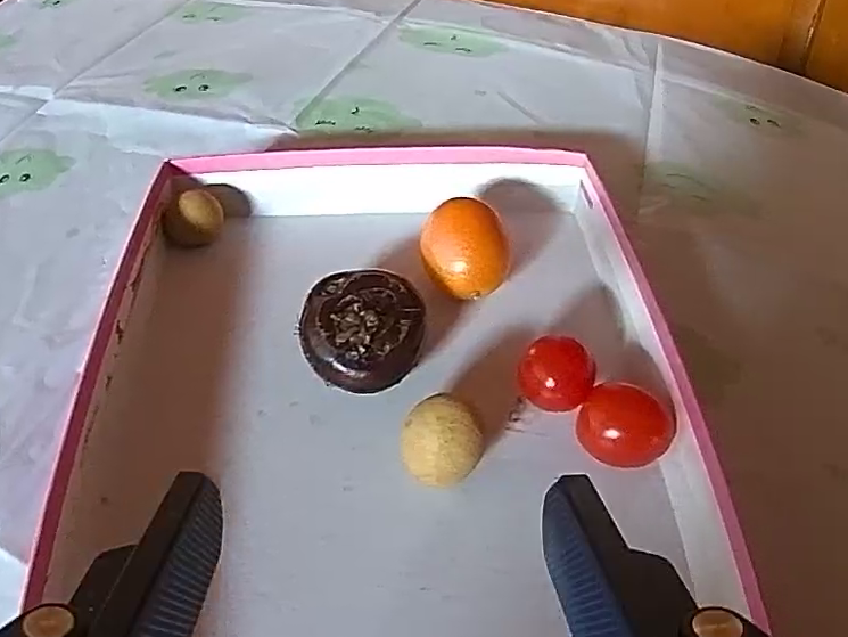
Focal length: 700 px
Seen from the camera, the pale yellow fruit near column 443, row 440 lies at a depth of 0.197 meters.
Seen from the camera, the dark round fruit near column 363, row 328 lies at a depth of 0.224 meters.
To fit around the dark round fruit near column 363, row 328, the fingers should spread 0.042 meters.
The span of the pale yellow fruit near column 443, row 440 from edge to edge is 0.025 meters.
